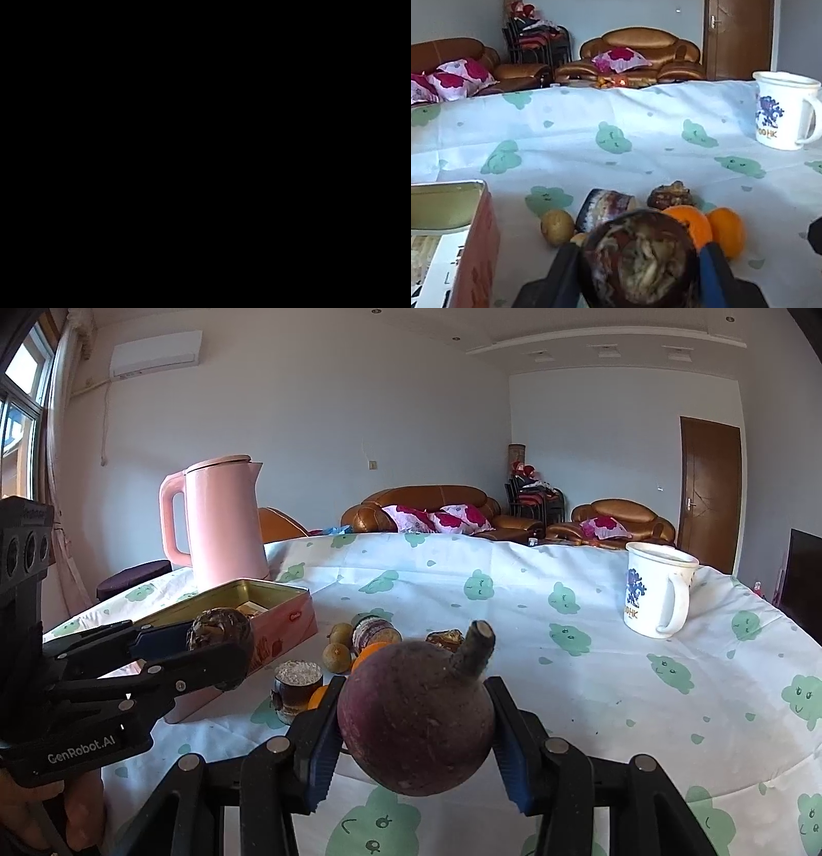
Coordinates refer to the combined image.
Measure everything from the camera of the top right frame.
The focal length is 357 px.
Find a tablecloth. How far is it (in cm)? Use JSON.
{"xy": [650, 137], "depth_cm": 48.9}
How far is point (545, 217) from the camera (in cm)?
25.8
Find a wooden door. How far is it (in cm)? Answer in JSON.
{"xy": [739, 6], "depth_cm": 399.7}
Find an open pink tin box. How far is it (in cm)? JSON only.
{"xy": [465, 271], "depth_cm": 16.3}
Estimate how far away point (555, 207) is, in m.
0.308
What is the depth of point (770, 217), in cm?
30.0
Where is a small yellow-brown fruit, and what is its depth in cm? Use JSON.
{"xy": [557, 227], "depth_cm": 25.1}
